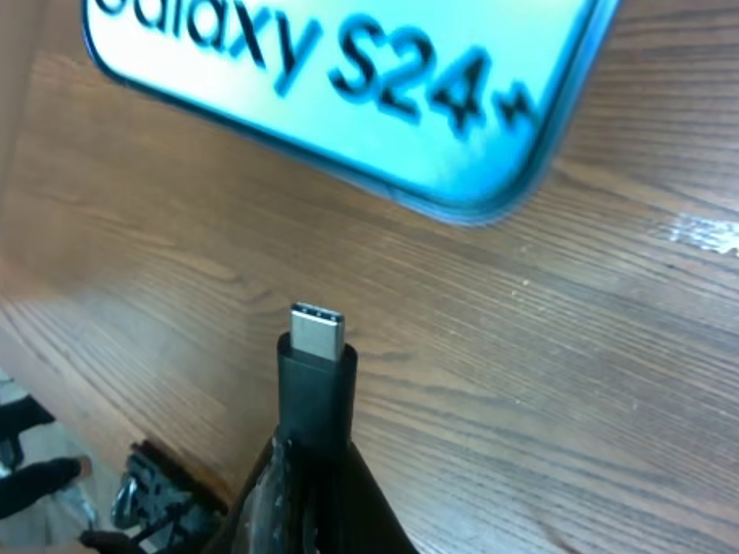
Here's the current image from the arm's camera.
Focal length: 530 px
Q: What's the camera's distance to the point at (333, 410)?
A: 8.4 cm
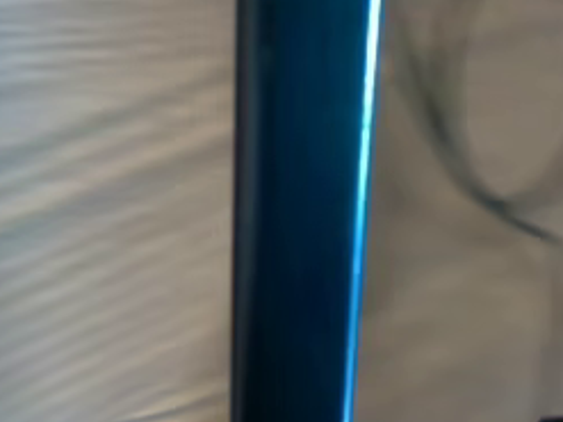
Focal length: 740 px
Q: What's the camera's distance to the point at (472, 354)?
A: 40.5 cm
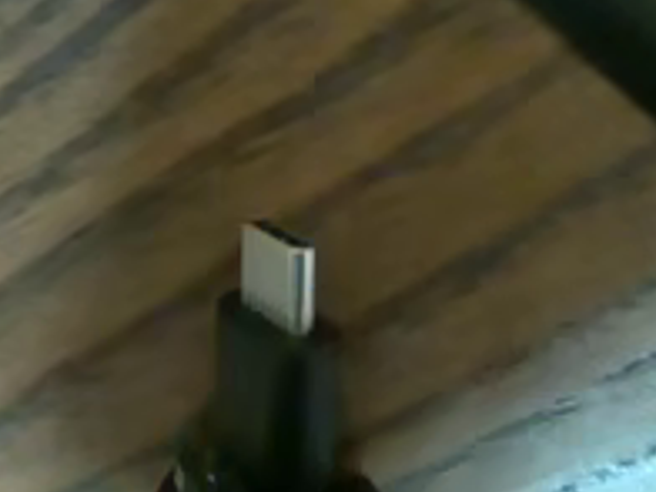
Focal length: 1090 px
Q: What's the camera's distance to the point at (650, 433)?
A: 9.5 cm
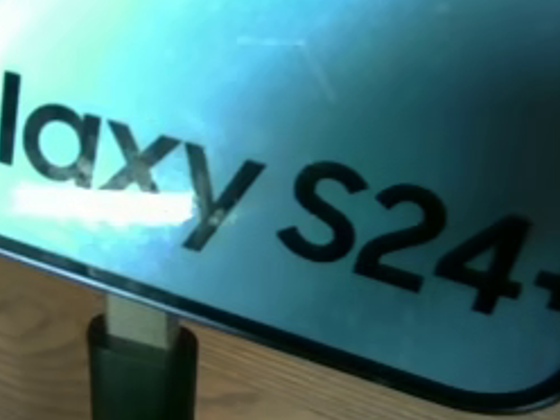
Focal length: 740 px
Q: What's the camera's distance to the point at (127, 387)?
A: 7.8 cm
